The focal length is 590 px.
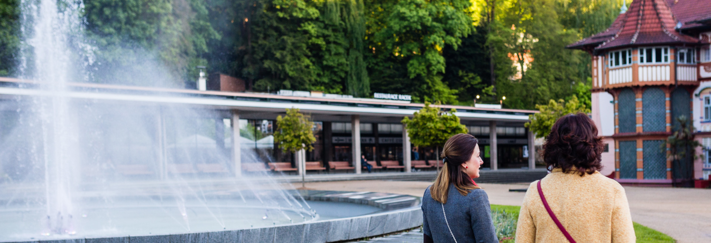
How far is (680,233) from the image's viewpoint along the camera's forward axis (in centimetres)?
1110

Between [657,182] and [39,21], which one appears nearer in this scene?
[39,21]

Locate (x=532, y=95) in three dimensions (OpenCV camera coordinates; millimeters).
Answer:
(15524, -2255, 51406)

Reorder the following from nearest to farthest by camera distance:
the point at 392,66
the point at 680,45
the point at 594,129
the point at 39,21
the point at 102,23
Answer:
the point at 594,129 < the point at 39,21 < the point at 680,45 < the point at 102,23 < the point at 392,66

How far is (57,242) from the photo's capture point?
7.86 meters

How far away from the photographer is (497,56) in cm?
5356

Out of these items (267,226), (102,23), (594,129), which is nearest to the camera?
(594,129)

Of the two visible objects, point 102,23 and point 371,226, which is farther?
point 102,23

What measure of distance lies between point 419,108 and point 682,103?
1678 cm

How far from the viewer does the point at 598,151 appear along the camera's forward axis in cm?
296

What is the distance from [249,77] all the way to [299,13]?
6.15m

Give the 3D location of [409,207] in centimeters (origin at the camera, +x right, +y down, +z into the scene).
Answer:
(117, 186, 1270)

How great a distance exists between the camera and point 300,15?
144 ft

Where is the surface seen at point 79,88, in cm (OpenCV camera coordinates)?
(-1301, -156, 2761)

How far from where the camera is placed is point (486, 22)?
187 ft

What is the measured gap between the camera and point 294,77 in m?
43.6

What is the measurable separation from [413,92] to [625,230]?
46.5m

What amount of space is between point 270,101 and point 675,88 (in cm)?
2078

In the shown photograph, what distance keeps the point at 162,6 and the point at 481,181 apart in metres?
21.8

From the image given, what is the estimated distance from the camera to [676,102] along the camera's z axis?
27969mm

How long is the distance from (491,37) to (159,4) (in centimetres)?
2914

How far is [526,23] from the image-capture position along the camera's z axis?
53.5 metres

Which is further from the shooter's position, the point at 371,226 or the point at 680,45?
the point at 680,45
